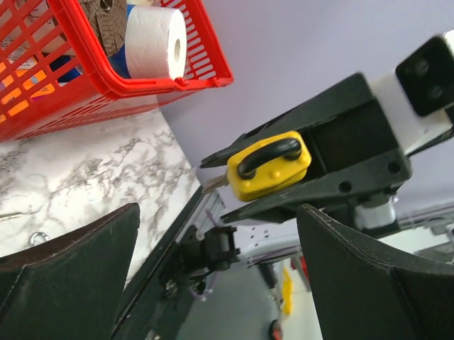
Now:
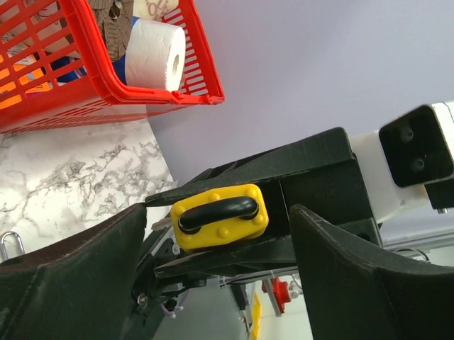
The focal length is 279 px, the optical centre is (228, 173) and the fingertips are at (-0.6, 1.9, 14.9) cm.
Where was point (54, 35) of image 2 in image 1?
[48, 35]
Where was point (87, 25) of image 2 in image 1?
[77, 20]
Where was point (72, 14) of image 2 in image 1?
[60, 11]
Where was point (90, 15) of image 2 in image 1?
[79, 9]
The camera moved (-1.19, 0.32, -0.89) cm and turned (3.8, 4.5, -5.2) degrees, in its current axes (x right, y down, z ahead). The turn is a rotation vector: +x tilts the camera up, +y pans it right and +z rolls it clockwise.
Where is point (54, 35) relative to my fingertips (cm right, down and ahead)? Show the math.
In image 1: (48, 35)
Lens distortion: small
Corrected for the turn = (48, 35) rotated by (-3.8, -4.5, 5.2) degrees = (35, 34)
Parallax in x = 35 - 54 = -19 px
Pixels from centre = 35 - 228 = -193 px
Depth = (focal length · move right - pixels from centre · move ahead) / parallax = (279 · (-1.19) - (-193) · (-0.89)) / (-19) = (-332.01 - 171.77) / (-19) = -503.78 / (-19) = 26.5 cm
Right of the camera ≈ -16.9 cm
Down from the camera ≈ -13.3 cm
From the fingertips = (right, down, depth) - fingertips = (-16.9, -13.3, 26.5) - (-0.6, 1.9, 14.9) = (-16.3, -15.2, 11.6) cm
Between the fingers? no
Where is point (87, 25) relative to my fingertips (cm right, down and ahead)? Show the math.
In image 1: (77, 20)
Lens distortion: small
Corrected for the turn = (77, 20) rotated by (-3.8, -4.5, 5.2) degrees = (68, 23)
Parallax in x = 68 - 87 = -19 px
Pixels from centre = 68 - 228 = -160 px
Depth = (focal length · move right - pixels from centre · move ahead) / parallax = (279 · (-1.19) - (-160) · (-0.89)) / (-19) = (-332.01 - 142.4) / (-19) = -474.41 / (-19) = 25.0 cm
Right of the camera ≈ -12.9 cm
Down from the camera ≈ -13.6 cm
From the fingertips = (right, down, depth) - fingertips = (-12.9, -13.6, 25.0) - (-0.6, 1.9, 14.9) = (-12.3, -15.5, 10.1) cm
Between the fingers? no
